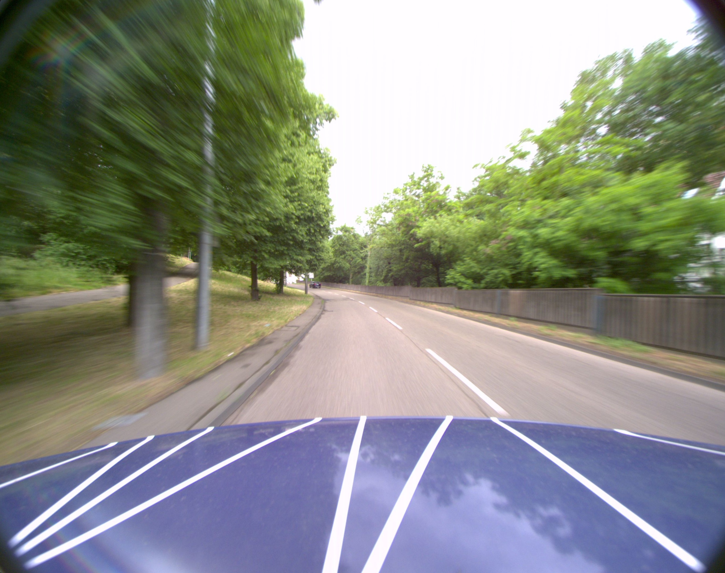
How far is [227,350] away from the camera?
19.8ft

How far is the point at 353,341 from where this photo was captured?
7778mm

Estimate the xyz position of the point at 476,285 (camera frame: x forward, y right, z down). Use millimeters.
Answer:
(15758, 6977, -218)

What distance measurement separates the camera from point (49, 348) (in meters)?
5.46

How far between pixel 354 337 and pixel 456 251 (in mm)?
12060

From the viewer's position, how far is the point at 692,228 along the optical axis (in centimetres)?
610

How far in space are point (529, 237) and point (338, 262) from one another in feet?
161

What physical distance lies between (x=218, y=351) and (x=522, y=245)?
407 inches

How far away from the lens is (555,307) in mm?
7065

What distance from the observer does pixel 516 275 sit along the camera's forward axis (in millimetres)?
11915

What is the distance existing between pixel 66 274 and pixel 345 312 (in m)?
18.4

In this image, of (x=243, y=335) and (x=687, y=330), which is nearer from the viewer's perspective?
(x=687, y=330)

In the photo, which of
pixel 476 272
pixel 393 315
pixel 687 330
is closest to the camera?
pixel 687 330

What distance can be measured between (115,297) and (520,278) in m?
20.7

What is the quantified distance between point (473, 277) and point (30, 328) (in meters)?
17.9

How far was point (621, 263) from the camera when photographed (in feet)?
26.0

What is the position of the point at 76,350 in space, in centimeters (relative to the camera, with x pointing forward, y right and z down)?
(544, -615, 130)

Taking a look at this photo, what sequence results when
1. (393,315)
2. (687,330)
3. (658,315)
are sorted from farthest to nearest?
(393,315)
(658,315)
(687,330)

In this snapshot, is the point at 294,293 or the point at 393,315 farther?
the point at 294,293

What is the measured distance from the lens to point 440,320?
468 inches

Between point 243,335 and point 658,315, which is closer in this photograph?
point 658,315

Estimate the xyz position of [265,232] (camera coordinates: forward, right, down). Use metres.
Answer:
(13.28, -5.15, -2.99)

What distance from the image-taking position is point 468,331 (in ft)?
29.5
